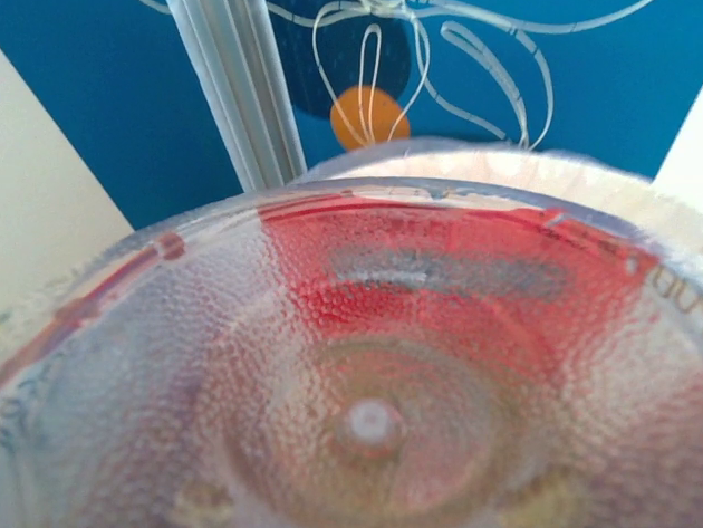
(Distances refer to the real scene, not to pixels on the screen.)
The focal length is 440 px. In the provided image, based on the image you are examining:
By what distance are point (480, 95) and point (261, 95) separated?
0.151 metres

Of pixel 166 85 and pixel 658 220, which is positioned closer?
pixel 658 220

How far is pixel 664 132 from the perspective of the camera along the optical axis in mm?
246

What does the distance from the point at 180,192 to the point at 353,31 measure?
0.498 feet

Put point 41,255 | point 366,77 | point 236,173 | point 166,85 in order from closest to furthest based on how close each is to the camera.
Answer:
point 41,255 < point 166,85 < point 366,77 < point 236,173

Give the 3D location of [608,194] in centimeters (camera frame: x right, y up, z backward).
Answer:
(12.2, 3.3, -20.5)

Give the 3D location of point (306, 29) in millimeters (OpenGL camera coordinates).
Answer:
(-29, 151, -280)

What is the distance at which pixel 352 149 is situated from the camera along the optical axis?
0.341 meters

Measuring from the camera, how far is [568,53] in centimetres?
23.4

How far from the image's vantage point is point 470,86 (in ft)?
0.881

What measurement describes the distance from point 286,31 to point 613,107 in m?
0.206

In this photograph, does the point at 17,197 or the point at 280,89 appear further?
the point at 280,89

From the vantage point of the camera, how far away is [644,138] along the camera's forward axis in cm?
25.3

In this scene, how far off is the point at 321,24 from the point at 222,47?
0.213 feet

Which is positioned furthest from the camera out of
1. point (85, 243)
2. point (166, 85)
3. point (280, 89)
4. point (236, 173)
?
point (236, 173)

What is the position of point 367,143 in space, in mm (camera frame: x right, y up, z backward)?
(12, 91, -332)

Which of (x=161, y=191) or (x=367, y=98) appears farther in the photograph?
(x=367, y=98)

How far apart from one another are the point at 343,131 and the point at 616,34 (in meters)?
0.181

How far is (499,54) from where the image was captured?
24.8 centimetres

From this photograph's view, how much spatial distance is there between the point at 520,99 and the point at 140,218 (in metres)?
0.242

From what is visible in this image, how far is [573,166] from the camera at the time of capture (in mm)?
211

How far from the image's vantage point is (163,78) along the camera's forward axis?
0.853 feet

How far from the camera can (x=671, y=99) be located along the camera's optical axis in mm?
233
